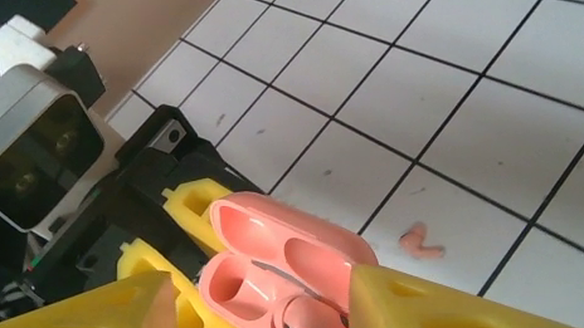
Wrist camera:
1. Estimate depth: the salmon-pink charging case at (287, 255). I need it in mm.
145 millimetres.
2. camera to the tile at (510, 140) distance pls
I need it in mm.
391 millimetres.
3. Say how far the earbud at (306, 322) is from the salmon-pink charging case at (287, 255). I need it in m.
0.02 metres.
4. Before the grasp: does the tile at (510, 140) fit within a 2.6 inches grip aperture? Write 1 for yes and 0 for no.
0
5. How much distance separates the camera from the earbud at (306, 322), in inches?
5 inches.
